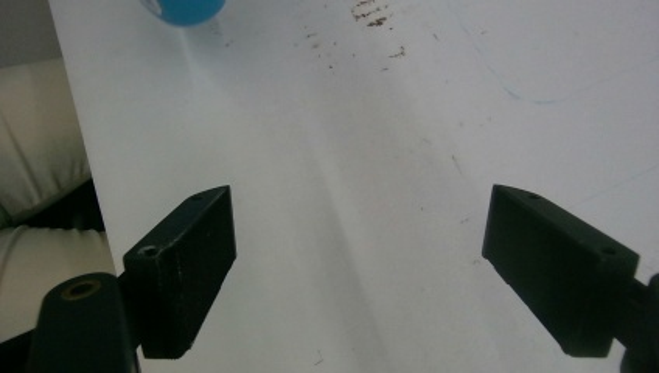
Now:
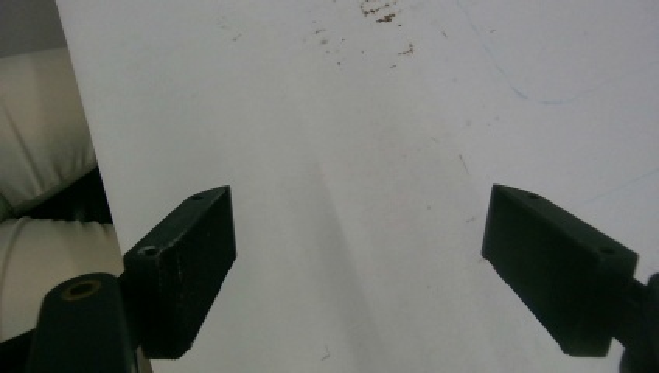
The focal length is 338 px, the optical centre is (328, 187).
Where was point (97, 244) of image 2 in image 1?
[94, 251]
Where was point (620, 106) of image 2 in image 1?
[614, 104]
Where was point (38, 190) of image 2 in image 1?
[36, 199]
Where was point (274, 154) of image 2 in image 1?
[266, 158]
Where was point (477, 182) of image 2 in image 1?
[470, 183]
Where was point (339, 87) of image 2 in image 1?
[331, 90]
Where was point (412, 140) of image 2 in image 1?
[405, 142]
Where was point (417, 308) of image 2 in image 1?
[411, 311]
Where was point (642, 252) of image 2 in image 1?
[642, 252]
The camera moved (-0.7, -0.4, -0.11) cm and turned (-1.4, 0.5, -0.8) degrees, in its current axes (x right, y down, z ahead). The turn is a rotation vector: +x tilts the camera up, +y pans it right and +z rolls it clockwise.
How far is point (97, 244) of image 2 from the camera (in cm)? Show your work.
Same point in image 1: (94, 251)
Lens distortion: small
With the camera's turn undone = (94, 251) rotated by (1.4, -0.5, 0.8) degrees = (90, 240)
Shift in x = 90 - 97 = -7 px, too small to triangulate
Depth by eye ≈ 35.2 cm
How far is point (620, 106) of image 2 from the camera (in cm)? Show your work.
Same point in image 1: (614, 104)
Lens distortion: small
With the camera's turn undone = (614, 104) rotated by (1.4, -0.5, 0.8) degrees = (612, 100)
Shift in x = 612 - 620 = -8 px, too small to triangulate
Depth by eye ≈ 25.1 cm
